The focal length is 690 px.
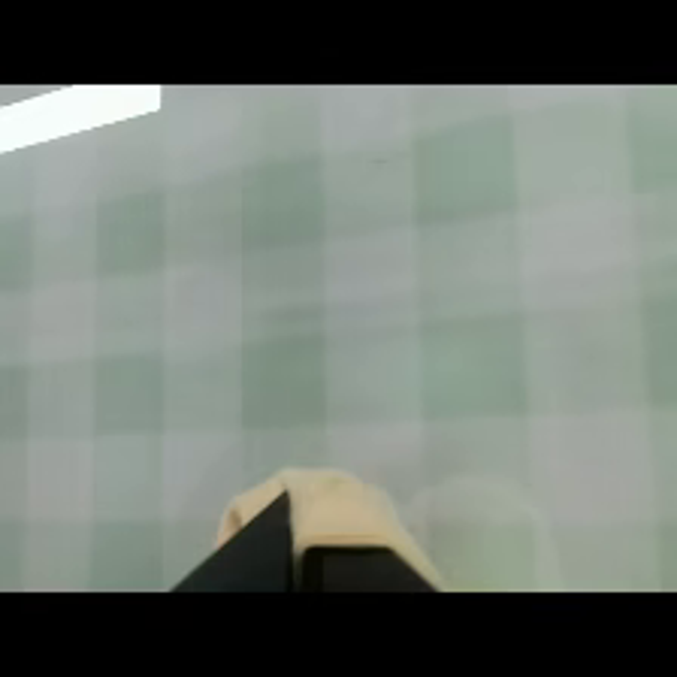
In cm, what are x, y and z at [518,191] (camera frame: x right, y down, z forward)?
(8.4, -6.9, 25.9)

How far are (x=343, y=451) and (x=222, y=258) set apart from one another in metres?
0.101

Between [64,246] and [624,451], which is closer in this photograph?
[624,451]

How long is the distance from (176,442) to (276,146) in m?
0.136

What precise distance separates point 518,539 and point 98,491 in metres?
0.183

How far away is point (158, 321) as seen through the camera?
1.026 feet

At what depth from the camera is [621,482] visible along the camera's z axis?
0.234 metres

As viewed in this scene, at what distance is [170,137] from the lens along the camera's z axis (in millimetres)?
320

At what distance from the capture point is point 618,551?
231mm

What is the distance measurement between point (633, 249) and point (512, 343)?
51mm

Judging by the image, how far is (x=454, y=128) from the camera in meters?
0.272

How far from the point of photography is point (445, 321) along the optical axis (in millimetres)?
264

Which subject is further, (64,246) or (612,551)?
(64,246)

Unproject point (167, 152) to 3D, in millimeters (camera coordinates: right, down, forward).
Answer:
(-58, -104, 319)

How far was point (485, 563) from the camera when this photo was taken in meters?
0.247

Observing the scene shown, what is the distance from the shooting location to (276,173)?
29.8cm

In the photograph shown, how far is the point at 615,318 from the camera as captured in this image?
0.241 meters

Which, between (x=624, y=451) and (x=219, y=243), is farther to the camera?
(x=219, y=243)

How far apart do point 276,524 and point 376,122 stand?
188 millimetres

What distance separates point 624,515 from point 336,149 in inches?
7.03

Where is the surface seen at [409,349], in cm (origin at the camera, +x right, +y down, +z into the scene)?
(4.5, -1.1, 26.8)
